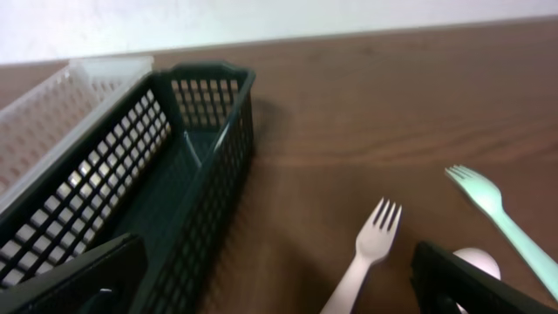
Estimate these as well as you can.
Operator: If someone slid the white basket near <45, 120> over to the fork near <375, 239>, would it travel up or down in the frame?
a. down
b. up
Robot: a.
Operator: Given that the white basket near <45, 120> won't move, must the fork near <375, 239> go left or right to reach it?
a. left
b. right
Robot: a.
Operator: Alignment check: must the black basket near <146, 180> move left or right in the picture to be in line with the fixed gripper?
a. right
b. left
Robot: a.
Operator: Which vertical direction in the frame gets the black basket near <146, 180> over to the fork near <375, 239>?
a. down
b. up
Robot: a.
